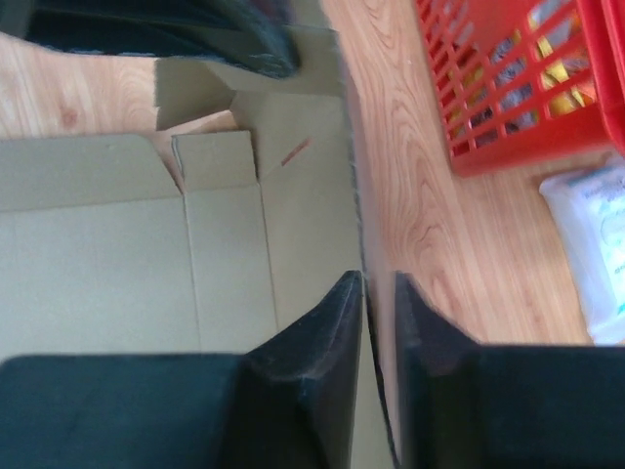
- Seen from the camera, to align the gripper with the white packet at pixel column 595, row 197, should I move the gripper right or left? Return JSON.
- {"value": "right"}
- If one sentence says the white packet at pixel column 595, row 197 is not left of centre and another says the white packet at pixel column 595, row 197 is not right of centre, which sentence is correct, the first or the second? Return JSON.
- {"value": "the first"}
